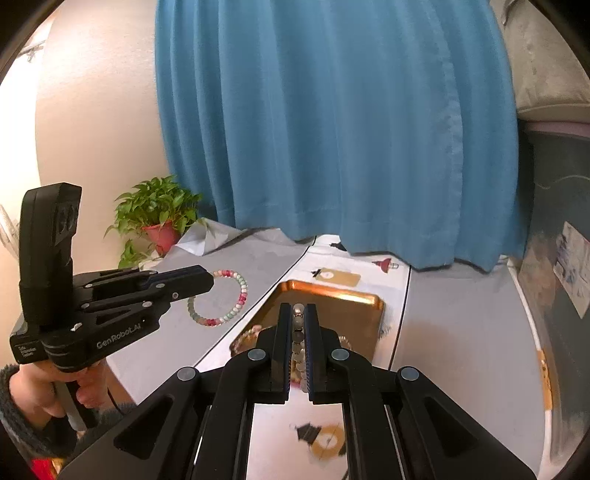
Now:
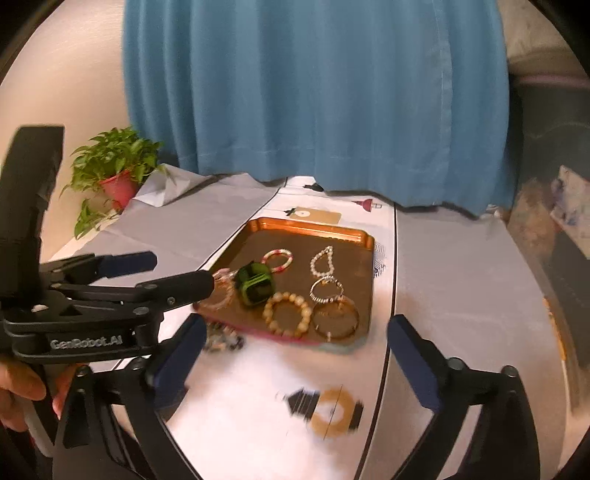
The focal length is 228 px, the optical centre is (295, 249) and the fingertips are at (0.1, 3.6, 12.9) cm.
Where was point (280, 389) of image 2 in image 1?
[292, 422]
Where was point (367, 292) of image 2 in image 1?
[370, 350]
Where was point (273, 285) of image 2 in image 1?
[296, 341]
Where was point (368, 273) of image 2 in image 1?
[375, 334]
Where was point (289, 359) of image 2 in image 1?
[303, 401]
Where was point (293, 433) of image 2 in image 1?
[297, 453]
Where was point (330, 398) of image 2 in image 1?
[329, 431]
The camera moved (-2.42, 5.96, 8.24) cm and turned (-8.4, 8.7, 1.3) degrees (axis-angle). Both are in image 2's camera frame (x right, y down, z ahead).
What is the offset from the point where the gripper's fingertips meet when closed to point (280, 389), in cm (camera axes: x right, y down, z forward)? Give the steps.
Match in image 1: (292, 422)
Lens distortion: too large to triangulate
Depth by eye ≈ 21.2 cm
Right of the camera ≈ -1.7 cm
Down from the camera ≈ 15.0 cm
Offset = (right, down, depth) - fingertips = (-1.7, 15.0, 21.2) - (0.1, 3.6, 12.9) = (-1.8, 11.4, 8.3) cm
Would closing now pinch that exact spot? no
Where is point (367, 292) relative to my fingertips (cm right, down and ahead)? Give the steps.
Match in image 1: (370, 350)
Lens distortion: too large to triangulate
Depth by eye ≈ 32.0 cm
Right of the camera ≈ 10.5 cm
Down from the camera ≈ 6.3 cm
Offset = (right, down, depth) - fingertips = (10.5, 6.3, 32.0) - (0.1, 3.6, 12.9) = (10.4, 2.7, 19.1) cm
Would closing now pinch that exact spot? no
